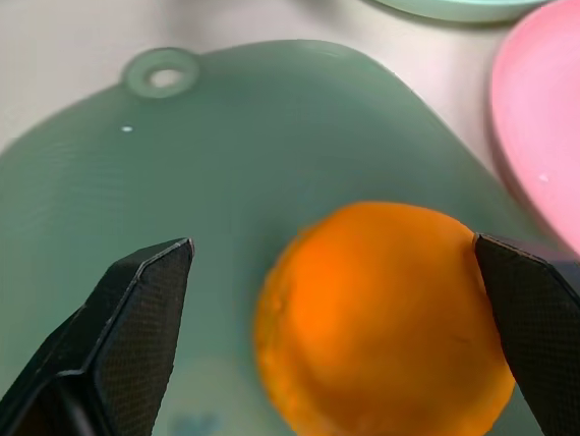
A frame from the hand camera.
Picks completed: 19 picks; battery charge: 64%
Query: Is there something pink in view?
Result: Yes, there is a pink round item at the right edge.
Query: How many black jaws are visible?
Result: Two black jaws are visible.
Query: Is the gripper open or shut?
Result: The gripper is open.
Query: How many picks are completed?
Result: 19 picks
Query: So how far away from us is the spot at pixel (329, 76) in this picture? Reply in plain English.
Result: The image puts the spot at pixel (329, 76) at a depth of 207 millimetres.
